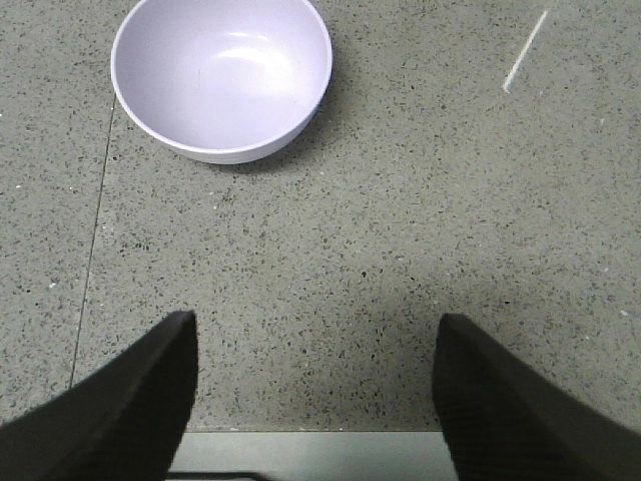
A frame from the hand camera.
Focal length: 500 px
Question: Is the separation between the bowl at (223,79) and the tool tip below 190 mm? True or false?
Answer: false

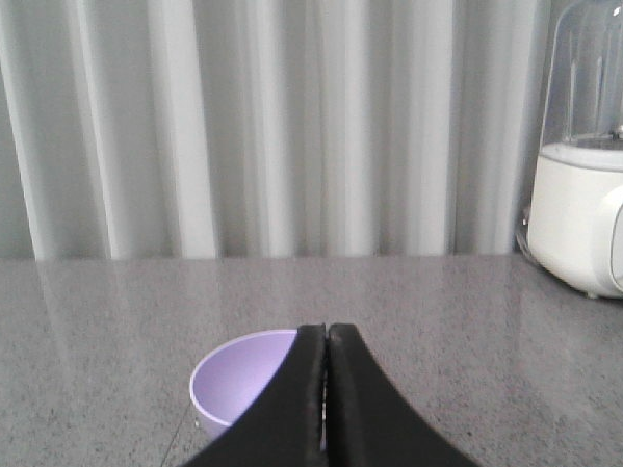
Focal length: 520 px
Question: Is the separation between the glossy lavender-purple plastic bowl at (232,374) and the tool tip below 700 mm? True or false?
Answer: true

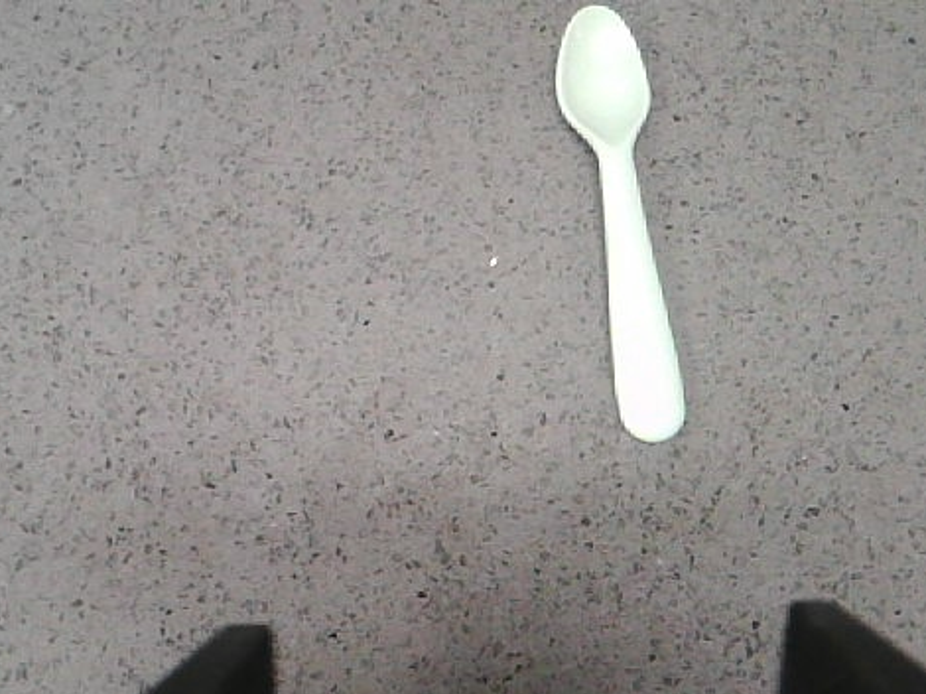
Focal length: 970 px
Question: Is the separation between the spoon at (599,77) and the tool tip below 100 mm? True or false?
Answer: false

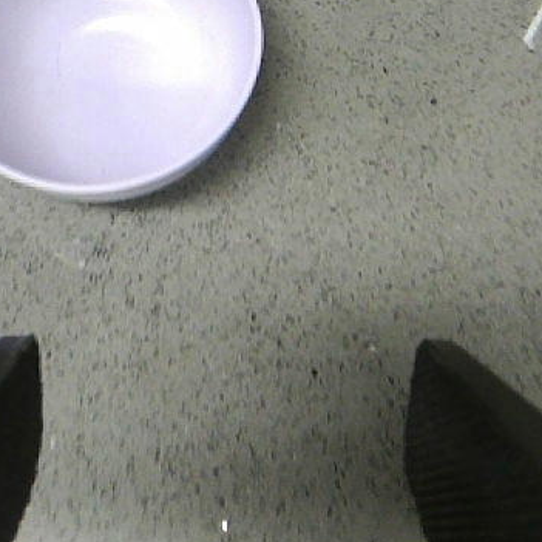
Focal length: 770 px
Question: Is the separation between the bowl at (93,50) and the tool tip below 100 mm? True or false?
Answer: false

